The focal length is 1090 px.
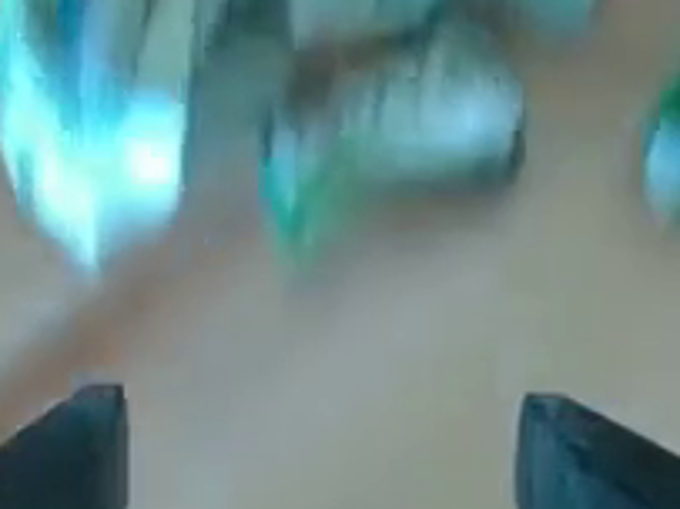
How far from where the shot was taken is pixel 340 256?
198 millimetres

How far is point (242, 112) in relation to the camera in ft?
0.602

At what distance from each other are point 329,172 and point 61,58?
0.167ft

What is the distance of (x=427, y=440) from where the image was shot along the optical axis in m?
0.214

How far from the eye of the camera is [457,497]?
0.219m

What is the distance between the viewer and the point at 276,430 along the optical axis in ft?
0.675

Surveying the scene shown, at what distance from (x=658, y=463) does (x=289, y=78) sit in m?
0.108

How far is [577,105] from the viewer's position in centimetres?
20.1

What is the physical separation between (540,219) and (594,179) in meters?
0.012

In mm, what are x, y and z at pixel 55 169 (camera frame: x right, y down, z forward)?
(-41, -12, 152)

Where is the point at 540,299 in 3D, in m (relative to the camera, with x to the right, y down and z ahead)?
(0.038, 0.009, 0.211)

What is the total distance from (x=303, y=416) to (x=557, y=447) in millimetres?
113

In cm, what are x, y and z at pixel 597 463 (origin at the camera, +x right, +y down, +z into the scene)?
(2.1, 1.7, 9.1)

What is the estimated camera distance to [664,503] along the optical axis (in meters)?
0.083

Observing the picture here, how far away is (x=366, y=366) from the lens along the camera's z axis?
20.6 cm

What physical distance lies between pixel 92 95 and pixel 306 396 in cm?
7.8

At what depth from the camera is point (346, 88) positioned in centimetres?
18.4
